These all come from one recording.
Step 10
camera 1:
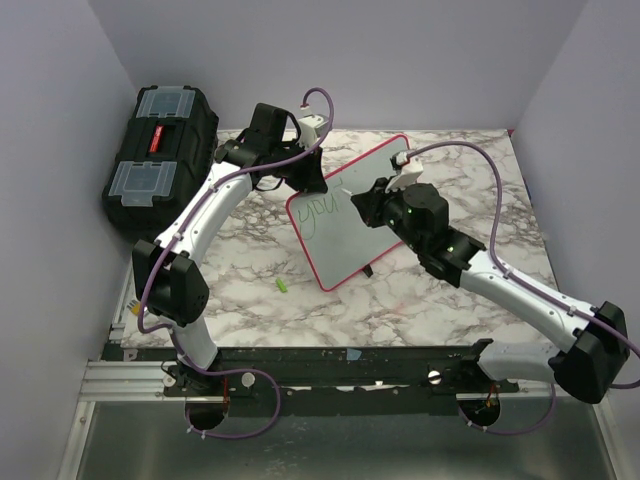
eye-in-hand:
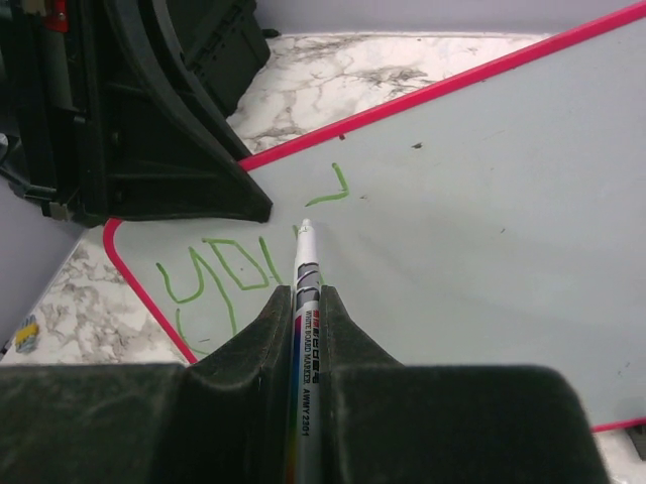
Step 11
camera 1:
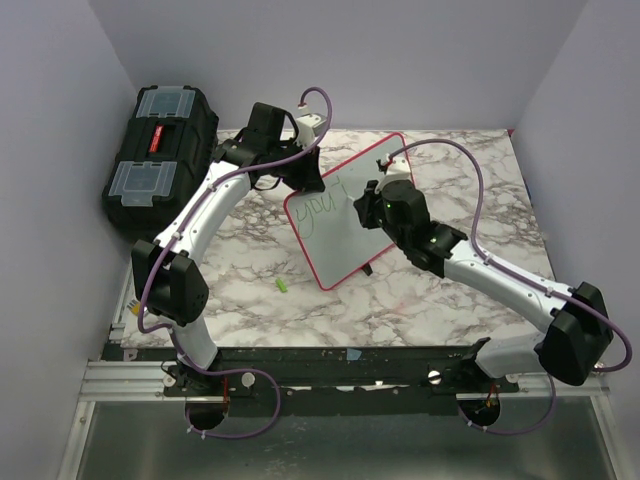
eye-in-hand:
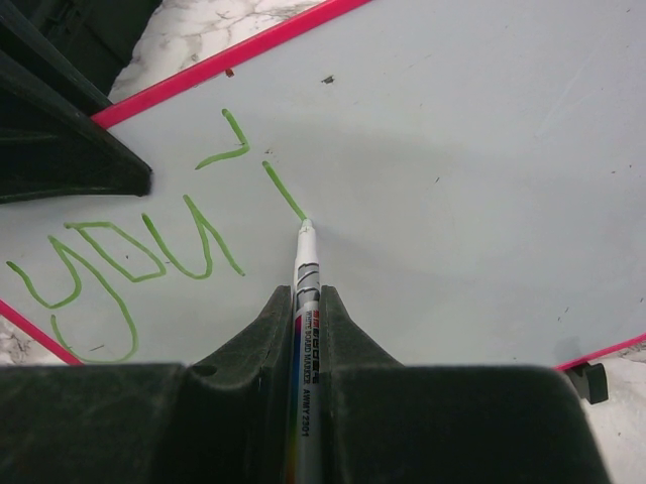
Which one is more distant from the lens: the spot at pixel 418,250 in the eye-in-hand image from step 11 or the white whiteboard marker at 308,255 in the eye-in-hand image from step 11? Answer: the spot at pixel 418,250 in the eye-in-hand image from step 11
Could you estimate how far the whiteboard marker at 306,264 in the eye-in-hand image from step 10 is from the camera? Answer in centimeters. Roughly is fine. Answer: ~15 centimetres
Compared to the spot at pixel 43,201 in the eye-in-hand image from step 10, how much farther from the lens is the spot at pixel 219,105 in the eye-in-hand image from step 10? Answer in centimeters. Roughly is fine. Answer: ~44 centimetres
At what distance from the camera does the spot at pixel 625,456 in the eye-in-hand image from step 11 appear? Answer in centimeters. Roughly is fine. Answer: ~28 centimetres
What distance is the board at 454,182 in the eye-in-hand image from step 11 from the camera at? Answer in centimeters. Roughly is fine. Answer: ~19 centimetres
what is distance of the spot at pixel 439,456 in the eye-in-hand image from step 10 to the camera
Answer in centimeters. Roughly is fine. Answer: ~3 centimetres
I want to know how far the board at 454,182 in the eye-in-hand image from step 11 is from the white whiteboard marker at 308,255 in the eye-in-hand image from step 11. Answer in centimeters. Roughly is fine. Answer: ~8 centimetres
